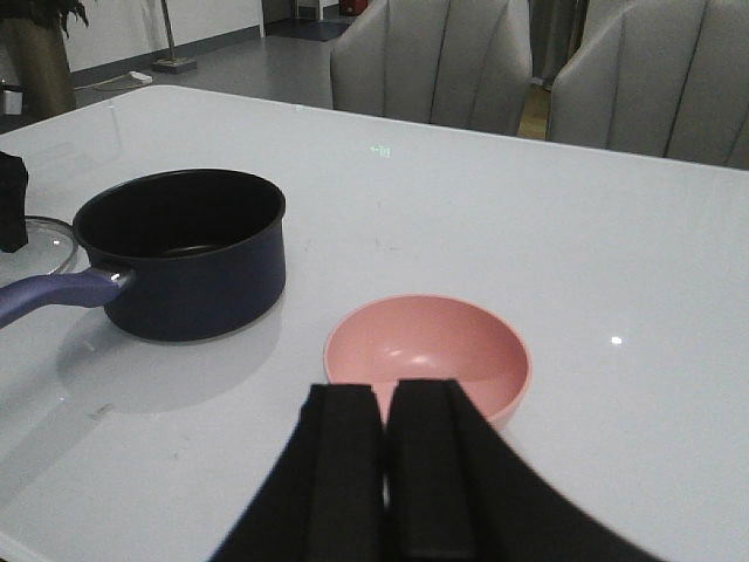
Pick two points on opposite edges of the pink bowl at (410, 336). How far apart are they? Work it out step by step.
Real size ≈ 13.3 cm
Edge pixels: (324, 349), (531, 368)
Size in the image = √((531 - 324)² + (368 - 349)²) = 208 px
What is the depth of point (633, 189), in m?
0.73
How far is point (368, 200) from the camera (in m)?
0.70
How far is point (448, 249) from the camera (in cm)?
60.2
